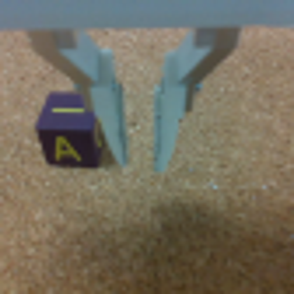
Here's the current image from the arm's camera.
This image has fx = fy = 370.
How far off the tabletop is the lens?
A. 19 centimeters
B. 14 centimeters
A

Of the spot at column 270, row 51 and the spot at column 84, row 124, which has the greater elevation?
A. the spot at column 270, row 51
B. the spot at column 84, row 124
B

